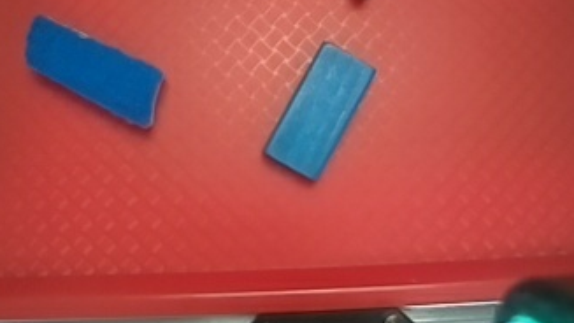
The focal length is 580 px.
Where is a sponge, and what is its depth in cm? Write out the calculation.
Pixel: (95, 71)
Opposite edges: (81, 98), (106, 44)
Size in the image = √((106 - 81)² + (98 - 44)²) = 60 px
Actual size ≈ 2.9 cm
Depth = focal length · actual size / size in the image = 580 · 2.9 / 60 = 28.0 cm
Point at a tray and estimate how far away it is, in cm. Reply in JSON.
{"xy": [281, 278], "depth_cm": 27.5}
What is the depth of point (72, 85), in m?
0.279
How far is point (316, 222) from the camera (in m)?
0.283
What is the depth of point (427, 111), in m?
0.287
